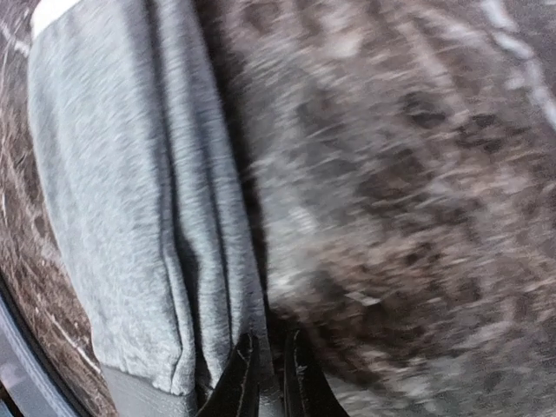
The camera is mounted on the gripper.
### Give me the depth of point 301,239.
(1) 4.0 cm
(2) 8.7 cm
2

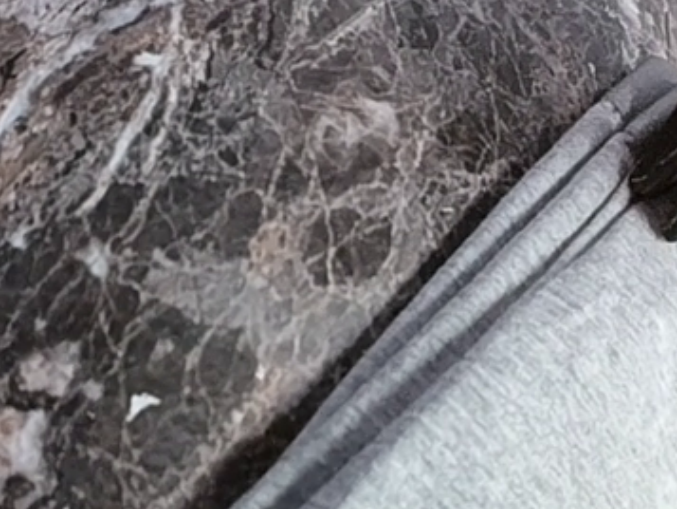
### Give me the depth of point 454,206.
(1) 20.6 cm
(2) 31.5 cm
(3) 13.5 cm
3

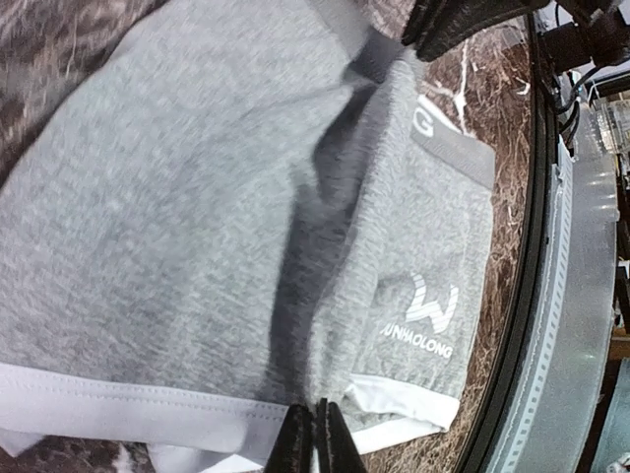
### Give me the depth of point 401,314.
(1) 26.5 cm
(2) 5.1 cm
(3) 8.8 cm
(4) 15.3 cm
4

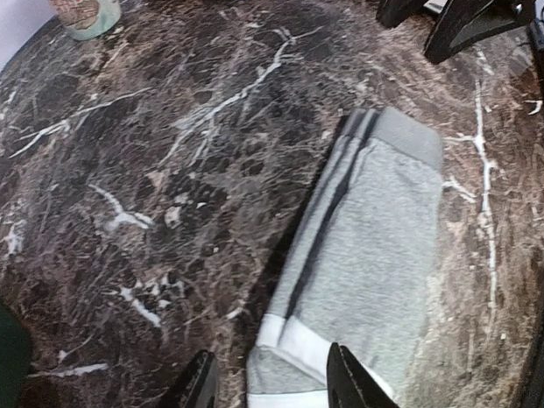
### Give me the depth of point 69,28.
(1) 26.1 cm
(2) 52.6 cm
1

